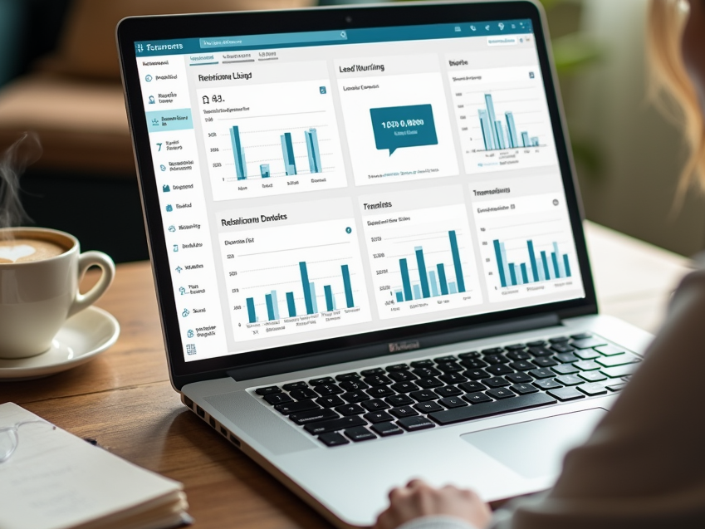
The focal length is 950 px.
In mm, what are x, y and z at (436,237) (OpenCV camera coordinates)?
(85, -27, 959)

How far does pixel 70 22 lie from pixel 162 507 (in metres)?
2.32

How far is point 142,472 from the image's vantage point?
677mm

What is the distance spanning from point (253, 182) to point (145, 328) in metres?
0.25

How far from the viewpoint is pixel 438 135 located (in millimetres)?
977

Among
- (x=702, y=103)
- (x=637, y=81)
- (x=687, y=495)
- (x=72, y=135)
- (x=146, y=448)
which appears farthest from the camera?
(x=637, y=81)

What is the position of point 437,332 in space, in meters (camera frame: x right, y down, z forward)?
(0.08, 0.07, 0.95)

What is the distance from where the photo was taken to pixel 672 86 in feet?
2.95

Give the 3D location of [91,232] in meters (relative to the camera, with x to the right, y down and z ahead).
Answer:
(-0.63, -0.08, 2.30)

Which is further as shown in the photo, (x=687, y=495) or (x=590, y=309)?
(x=590, y=309)

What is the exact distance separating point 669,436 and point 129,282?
843 millimetres

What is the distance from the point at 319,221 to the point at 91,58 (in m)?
1.91

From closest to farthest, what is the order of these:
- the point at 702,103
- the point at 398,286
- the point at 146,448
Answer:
the point at 702,103 → the point at 146,448 → the point at 398,286

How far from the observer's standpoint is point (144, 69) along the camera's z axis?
88 centimetres

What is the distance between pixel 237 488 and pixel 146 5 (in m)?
2.08

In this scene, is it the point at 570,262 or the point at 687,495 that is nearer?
the point at 687,495

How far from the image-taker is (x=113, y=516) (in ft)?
2.05

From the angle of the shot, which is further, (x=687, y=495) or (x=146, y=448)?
(x=146, y=448)

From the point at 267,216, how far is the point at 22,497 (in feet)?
1.17

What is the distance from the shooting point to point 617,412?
1.64 ft

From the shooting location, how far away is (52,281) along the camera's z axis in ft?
2.93

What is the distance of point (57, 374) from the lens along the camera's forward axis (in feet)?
3.00

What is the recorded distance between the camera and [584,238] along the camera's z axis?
103 cm
